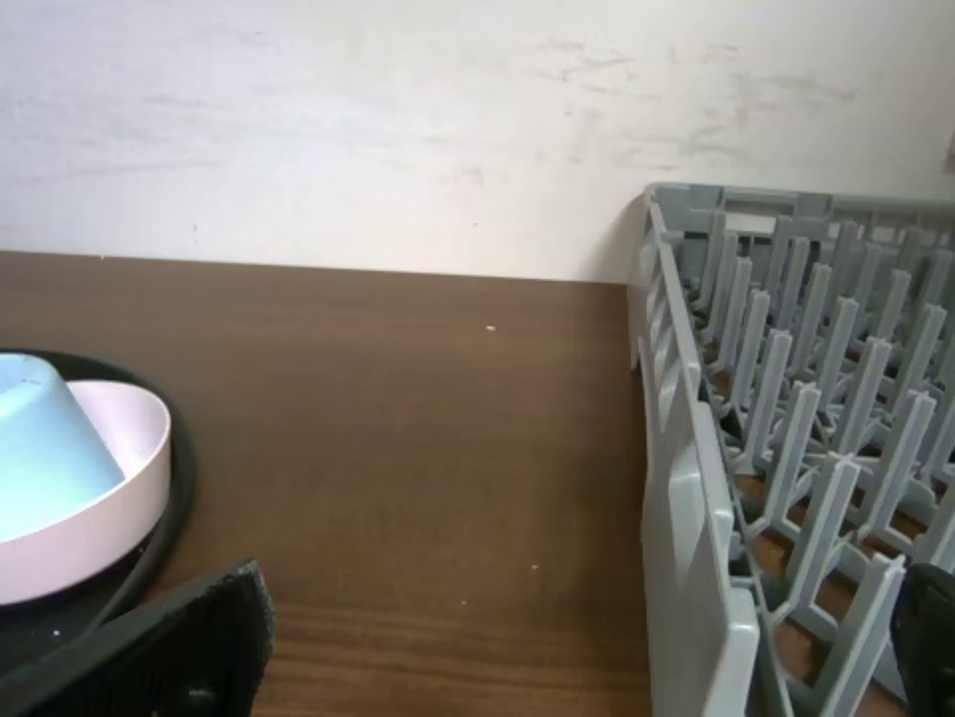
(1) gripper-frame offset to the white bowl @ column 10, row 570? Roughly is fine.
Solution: left: 0.23m; down: 0.12m; forward: 0.13m
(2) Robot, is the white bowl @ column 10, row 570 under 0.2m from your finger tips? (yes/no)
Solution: no
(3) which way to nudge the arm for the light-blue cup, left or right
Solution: left
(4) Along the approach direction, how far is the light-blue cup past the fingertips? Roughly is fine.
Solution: 0.15m
